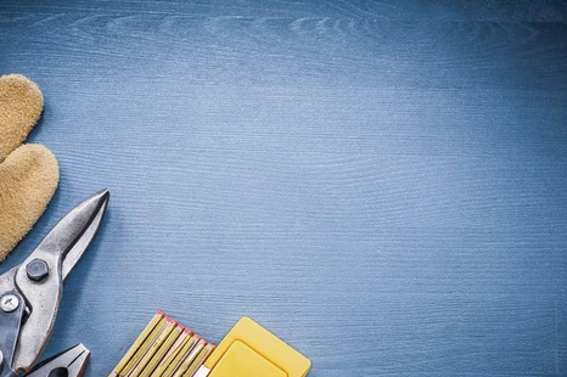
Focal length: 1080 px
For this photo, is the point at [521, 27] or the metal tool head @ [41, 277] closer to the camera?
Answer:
Going with the metal tool head @ [41, 277].
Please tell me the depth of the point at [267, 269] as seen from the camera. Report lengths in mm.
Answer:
The camera is 544 mm from the point at [267, 269].
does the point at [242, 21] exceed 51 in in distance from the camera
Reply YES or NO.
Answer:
NO
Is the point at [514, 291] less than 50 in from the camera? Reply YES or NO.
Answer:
YES
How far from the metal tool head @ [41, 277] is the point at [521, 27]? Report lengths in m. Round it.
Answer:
roughly 0.29 m
